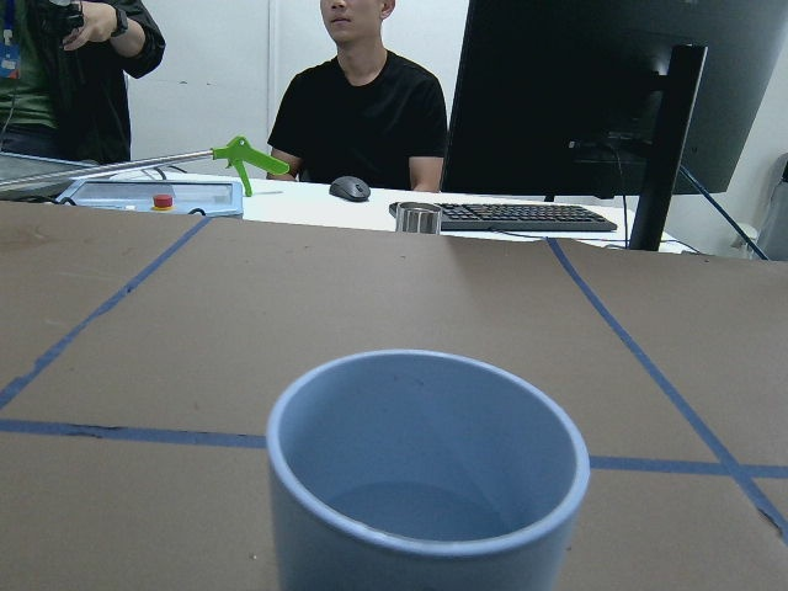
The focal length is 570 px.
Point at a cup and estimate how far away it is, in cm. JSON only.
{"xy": [427, 470], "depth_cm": 18.5}
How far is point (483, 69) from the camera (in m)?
0.668
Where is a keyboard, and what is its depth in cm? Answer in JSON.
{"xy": [458, 216], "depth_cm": 109.0}
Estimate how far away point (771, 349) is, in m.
0.455
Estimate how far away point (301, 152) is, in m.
1.577
